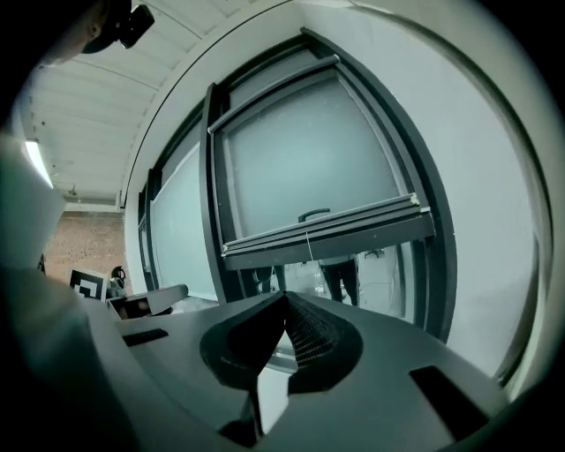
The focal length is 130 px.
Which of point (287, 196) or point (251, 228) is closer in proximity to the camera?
point (287, 196)

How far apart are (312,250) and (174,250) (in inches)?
51.84

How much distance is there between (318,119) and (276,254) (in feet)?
2.009

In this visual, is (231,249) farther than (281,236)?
Yes

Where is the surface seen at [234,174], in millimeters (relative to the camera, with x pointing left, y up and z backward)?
(282, 299, -706)

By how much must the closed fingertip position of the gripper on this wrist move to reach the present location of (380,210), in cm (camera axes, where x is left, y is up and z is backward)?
(-28.8, 10.1, -23.5)

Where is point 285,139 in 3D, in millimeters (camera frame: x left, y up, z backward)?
(-7, 415, -565)

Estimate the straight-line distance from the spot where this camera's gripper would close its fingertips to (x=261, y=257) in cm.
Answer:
43.5

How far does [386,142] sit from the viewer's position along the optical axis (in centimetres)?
35.3

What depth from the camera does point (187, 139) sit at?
1.161 m

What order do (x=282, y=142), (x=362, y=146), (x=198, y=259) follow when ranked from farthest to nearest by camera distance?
(x=198, y=259) → (x=282, y=142) → (x=362, y=146)

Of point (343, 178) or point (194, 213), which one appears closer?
point (343, 178)

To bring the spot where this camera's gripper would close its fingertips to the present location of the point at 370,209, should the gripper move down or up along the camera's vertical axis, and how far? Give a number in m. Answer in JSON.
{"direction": "up", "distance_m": 0.104}

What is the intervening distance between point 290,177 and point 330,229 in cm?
29.0

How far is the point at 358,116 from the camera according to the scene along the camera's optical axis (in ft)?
1.368

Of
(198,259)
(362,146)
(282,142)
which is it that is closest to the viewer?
(362,146)

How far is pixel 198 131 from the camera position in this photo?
1.053m

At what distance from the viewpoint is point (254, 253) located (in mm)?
543

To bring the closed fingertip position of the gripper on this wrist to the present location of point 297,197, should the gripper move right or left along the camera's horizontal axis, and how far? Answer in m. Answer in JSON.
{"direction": "right", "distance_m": 0.060}

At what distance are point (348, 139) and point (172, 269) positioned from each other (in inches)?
69.11

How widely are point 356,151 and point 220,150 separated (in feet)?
2.431

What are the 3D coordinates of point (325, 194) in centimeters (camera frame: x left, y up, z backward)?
(-15.7, 12.3, -48.8)

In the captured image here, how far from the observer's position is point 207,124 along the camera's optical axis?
68.8 centimetres

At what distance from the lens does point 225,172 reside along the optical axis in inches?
27.99

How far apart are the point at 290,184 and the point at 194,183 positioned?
2.605 feet

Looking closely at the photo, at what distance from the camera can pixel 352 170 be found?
44.2 centimetres

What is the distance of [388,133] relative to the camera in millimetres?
318
